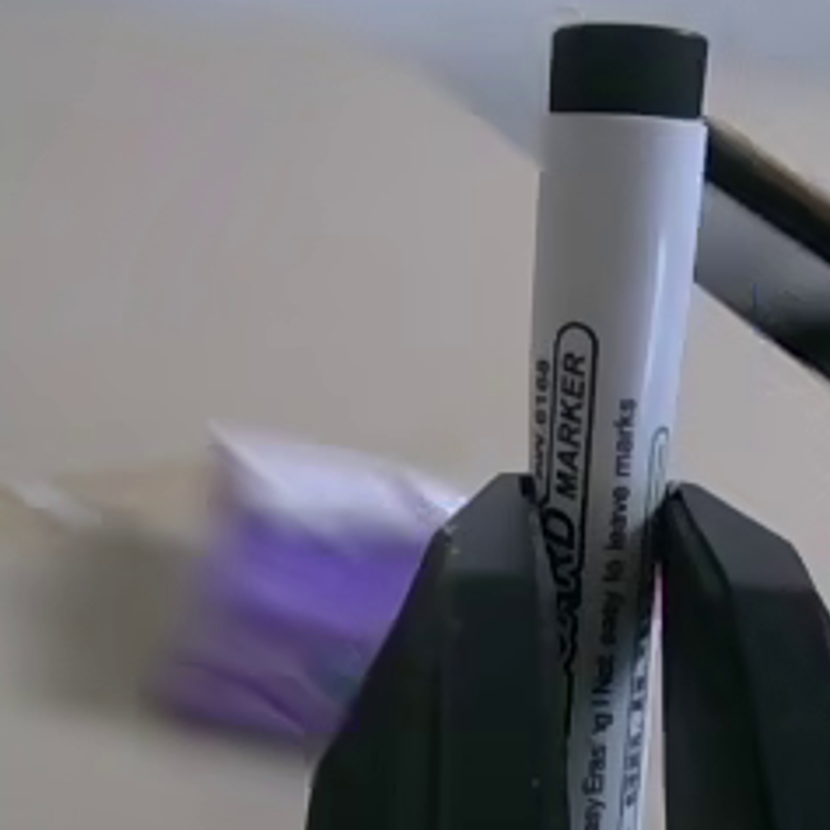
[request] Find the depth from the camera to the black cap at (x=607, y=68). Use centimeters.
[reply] 11.4 centimeters
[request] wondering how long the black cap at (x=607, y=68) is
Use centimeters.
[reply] 1.3 centimeters
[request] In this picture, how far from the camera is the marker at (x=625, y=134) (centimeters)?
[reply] 11.5 centimeters
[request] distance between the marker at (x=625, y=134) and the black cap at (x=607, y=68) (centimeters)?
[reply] 0.6 centimeters
